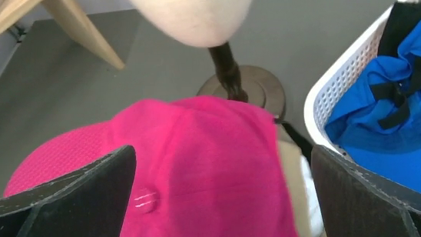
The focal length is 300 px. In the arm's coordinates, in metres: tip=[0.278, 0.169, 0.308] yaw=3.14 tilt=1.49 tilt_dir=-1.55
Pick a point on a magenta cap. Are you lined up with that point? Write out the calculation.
Magenta cap: pixel (201, 192)
Going straight down, the gripper lands at: (245, 189)
Error right in the image ~ -0.026 m
Error up in the image ~ -0.004 m
Image right, in the arm's axes = (cos(yaw), sin(yaw)) = (cos(3.14), sin(3.14)) = (-1.000, 0.002)
Image up, in the arm's axes = (-sin(yaw), cos(yaw)) = (-0.002, -1.000)
Move = error right * image right + error up * image up = -0.026 * (-1.000, 0.002) + (-0.004) * (-0.002, -1.000) = (0.026, 0.004) m
New position = tip + move = (0.278, 0.169) + (0.026, 0.004) = (0.304, 0.173) m
Length of the move = sqrt(0.026**2 + 0.004**2) = 0.026 m
Lined up (within 0.02 m)? 0.026 >= 0.02, so no
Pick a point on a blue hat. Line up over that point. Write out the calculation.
Blue hat: pixel (415, 132)
Going straight down, the gripper lands at: (245, 189)
Error right in the image ~ 0.185 m
Error up in the image ~ 0.123 m
Image right, in the arm's axes = (cos(yaw), sin(yaw)) = (cos(3.14), sin(3.14)) = (-1.000, 0.002)
Image up, in the arm's axes = (-sin(yaw), cos(yaw)) = (-0.002, -1.000)
Move = error right * image right + error up * image up = 0.185 * (-1.000, 0.002) + 0.123 * (-0.002, -1.000) = (-0.185, -0.123) m
New position = tip + move = (0.278, 0.169) + (-0.185, -0.123) = (0.093, 0.046) m
Length of the move = sqrt((-0.185)**2 + (-0.123)**2) = 0.222 m
Lined up already (within 0.02 m)? 0.222 >= 0.02, so no
